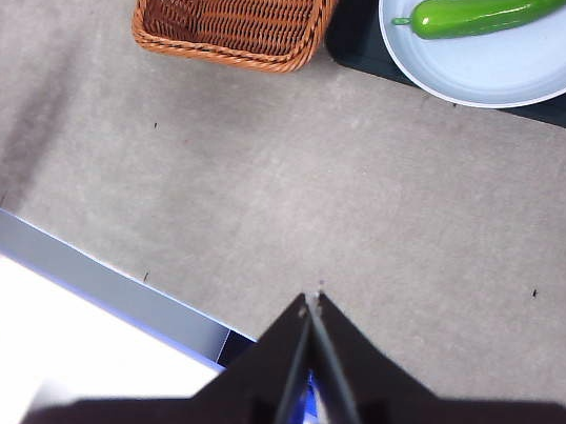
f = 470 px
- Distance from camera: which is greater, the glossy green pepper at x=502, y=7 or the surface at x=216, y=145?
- The surface at x=216, y=145.
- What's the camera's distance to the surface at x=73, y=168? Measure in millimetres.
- ~530 mm.
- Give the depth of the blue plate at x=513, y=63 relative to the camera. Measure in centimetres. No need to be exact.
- ~37 cm.
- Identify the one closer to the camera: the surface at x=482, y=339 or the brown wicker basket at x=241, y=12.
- The surface at x=482, y=339.
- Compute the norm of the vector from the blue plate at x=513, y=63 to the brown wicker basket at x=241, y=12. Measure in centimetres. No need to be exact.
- ~26 cm.
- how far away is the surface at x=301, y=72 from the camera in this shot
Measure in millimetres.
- ~452 mm.
